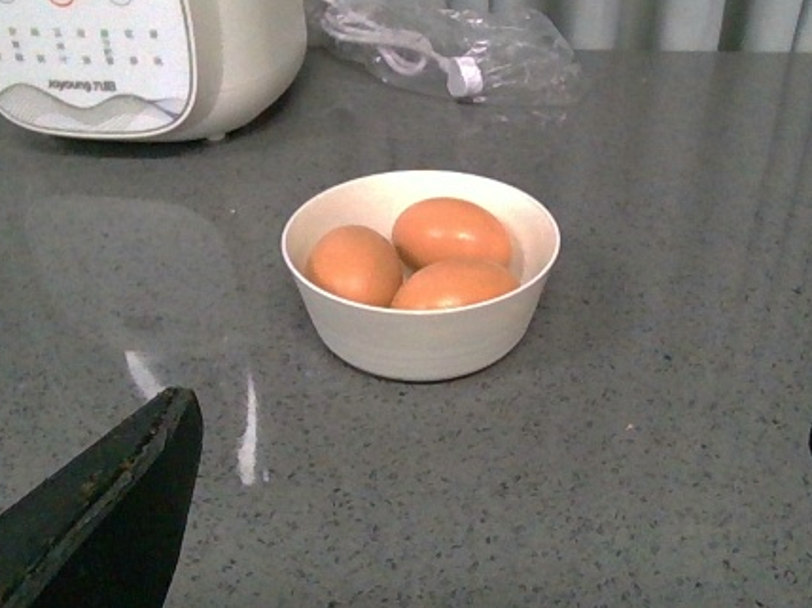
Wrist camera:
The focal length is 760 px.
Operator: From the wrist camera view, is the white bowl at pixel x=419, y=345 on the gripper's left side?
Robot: Yes.
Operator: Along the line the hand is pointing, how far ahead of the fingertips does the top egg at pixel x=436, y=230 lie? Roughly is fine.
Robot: 22 centimeters.
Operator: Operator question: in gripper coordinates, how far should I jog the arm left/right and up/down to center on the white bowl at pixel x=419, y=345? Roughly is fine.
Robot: 1 centimeter left, 11 centimeters down.
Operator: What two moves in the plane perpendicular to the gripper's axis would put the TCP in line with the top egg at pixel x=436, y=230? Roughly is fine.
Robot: It's 1 centimeter left and 10 centimeters down in the gripper's frame.
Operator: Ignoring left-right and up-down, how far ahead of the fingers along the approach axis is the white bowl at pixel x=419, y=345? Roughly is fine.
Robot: 15 centimeters.
